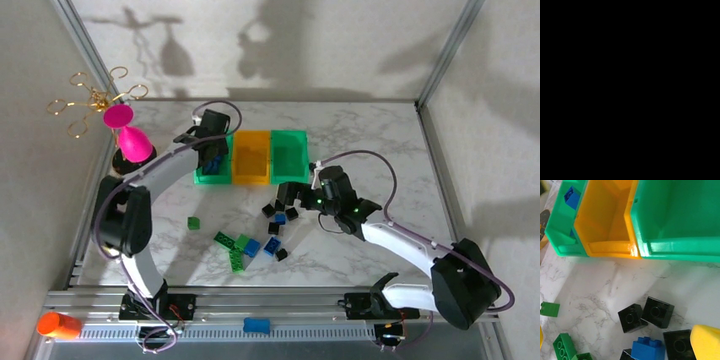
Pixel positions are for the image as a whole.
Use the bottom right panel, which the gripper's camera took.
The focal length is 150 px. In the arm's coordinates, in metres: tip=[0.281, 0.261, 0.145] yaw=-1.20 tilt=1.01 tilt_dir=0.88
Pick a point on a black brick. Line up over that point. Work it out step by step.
Black brick: at (628, 358)
Spot straight below the gripper: (675, 334)
Gap right in the picture ≈ -0.066 m
Gap up in the picture ≈ -0.030 m
Picture right, in the arm's axes = (cos(yaw), sin(yaw)) = (cos(-1.20), sin(-1.20)) = (0.362, -0.932)
Picture up, in the arm's axes = (-sin(yaw), cos(yaw)) = (0.932, 0.362)
Move = gap right · picture right + gap up · picture up = -0.066 · (0.362, -0.932) + (-0.030) · (0.932, 0.362) = (-0.052, 0.051) m
Goal = tip + move = (0.281, 0.261) + (-0.052, 0.051) = (0.229, 0.312) m
Length of the move = √((-0.052)² + 0.051²) = 0.073 m
Lined up to begin with (within 0.02 m)? 0.073 ≥ 0.02, so no
